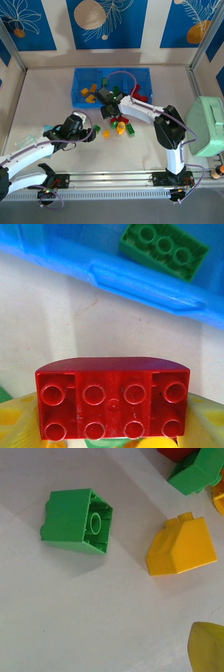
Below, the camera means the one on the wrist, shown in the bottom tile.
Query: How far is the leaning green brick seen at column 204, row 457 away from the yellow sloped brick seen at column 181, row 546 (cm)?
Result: Best guess: 6.5 cm.
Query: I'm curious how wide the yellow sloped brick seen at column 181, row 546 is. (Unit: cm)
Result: 4.2 cm
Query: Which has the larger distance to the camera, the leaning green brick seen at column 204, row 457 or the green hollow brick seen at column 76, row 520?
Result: The leaning green brick, by depth.
